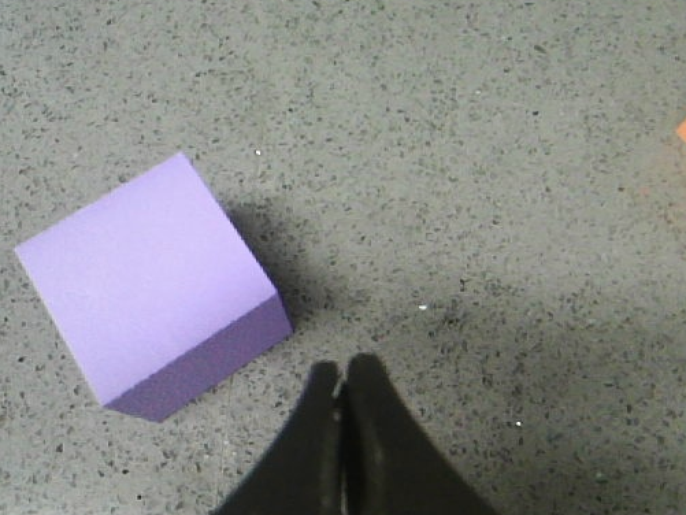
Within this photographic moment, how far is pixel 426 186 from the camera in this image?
28.3 centimetres

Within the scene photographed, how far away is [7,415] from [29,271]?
0.075m

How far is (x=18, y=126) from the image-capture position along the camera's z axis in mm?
293

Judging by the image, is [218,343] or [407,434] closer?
[407,434]

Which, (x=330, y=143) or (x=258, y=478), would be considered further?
(x=330, y=143)

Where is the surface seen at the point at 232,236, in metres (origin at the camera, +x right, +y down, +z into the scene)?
(-0.035, -0.007, 0.215)

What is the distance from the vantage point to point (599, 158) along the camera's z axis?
286 millimetres

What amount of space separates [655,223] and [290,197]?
0.150m

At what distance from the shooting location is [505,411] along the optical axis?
25.5 cm

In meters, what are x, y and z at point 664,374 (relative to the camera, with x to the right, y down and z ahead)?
(0.122, 0.044, 0.259)

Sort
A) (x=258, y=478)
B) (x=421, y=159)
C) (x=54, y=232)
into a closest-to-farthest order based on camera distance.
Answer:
1. (x=258, y=478)
2. (x=54, y=232)
3. (x=421, y=159)

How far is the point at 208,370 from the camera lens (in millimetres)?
234

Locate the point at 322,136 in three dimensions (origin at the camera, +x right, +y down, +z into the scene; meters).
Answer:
(-0.009, -0.053, 0.290)

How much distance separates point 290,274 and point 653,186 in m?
0.155

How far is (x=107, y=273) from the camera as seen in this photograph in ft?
0.694

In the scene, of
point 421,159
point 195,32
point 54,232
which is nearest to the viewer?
point 54,232

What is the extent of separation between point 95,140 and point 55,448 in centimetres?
12.6

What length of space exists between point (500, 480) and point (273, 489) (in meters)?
0.190

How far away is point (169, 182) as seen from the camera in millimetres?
220

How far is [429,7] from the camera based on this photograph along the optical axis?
0.310 m

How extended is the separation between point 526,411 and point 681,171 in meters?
0.122

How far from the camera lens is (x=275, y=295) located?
0.210 metres

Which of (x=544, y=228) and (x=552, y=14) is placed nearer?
(x=544, y=228)
